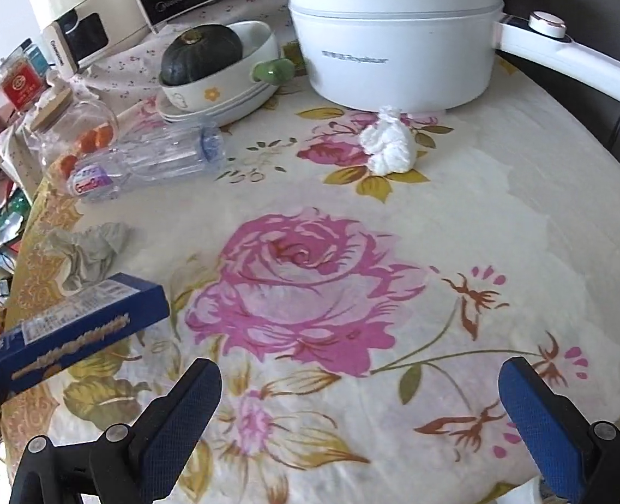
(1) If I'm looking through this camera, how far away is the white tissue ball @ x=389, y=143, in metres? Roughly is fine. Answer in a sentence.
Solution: It's roughly 0.26 m from the lens.
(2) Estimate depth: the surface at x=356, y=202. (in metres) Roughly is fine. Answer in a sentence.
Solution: I'd estimate 0.27 m.
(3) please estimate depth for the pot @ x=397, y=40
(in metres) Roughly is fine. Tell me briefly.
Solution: 0.23 m or so.
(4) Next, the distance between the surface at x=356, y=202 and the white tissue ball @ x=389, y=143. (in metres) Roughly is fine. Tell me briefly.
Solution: Somewhere around 0.06 m.
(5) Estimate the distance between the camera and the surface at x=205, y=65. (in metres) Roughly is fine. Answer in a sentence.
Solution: It's 0.32 m away.
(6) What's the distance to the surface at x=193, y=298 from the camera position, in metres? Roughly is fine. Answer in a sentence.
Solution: I'd say 0.26 m.
